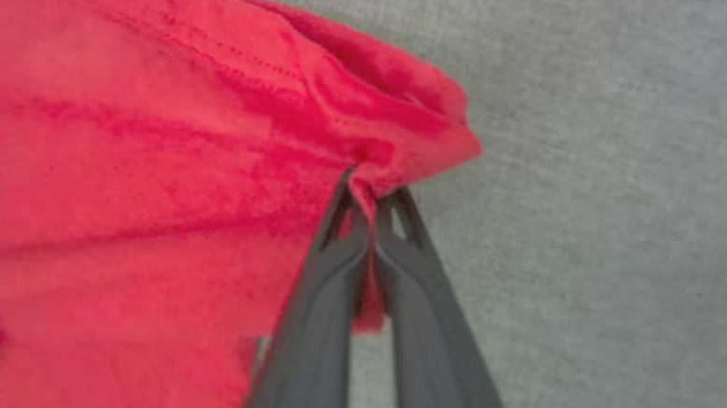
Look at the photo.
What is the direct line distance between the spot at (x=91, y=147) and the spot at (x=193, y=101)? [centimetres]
3.7 centimeters.

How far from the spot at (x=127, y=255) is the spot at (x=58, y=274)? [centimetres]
2.4 centimeters.

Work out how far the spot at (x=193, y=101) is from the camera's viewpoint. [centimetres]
13.7 centimeters.

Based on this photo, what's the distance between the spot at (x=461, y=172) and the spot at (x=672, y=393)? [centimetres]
10.3 centimeters.

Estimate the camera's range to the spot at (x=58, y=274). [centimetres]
14.5 centimeters.

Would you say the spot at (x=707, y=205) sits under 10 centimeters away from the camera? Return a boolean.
False

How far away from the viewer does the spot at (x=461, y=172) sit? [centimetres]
14.5 centimeters.

